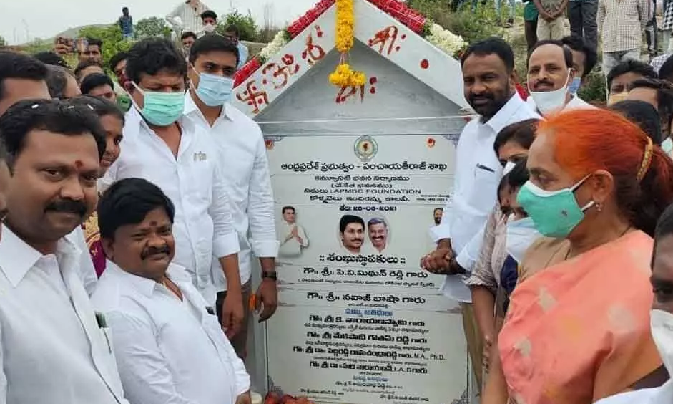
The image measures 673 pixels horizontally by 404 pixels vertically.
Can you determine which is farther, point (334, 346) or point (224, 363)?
point (334, 346)

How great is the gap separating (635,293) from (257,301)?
9.52 ft

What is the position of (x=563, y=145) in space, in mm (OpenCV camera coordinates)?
(629, -155, 1927)

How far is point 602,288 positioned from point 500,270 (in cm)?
122

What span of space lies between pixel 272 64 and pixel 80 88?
55.9 inches

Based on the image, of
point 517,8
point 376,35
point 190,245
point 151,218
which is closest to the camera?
point 151,218

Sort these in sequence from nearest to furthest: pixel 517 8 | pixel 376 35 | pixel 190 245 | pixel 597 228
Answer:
pixel 597 228 → pixel 190 245 → pixel 376 35 → pixel 517 8

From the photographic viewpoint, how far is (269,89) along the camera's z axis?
433 centimetres

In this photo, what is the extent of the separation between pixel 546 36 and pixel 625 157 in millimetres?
7878

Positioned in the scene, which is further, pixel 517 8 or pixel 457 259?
pixel 517 8

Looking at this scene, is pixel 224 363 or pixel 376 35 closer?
pixel 224 363

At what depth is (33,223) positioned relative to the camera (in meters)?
1.89

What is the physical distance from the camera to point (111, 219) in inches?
99.7

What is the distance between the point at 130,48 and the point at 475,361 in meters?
2.51

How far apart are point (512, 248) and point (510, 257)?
0.21 meters

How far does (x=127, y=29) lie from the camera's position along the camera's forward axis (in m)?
17.5

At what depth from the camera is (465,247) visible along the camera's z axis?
3.57m

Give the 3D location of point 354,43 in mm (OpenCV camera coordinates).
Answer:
(108, -956, 4204)

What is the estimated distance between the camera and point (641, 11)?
8.23 metres

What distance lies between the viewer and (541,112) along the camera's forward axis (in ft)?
13.8

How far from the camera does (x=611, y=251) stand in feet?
6.08

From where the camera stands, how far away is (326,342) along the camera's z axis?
4.47 m

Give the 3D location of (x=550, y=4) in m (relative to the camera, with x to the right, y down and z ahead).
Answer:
(2.71, -2.49, 8.82)
